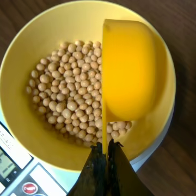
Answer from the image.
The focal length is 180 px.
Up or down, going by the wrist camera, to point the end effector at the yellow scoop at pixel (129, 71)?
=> Up
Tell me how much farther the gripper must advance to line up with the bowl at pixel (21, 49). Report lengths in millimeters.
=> 60 millimetres
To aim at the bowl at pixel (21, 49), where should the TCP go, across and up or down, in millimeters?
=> Left: 59 millimetres, up: 49 millimetres
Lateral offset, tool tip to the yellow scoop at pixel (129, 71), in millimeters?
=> Right: 15 millimetres
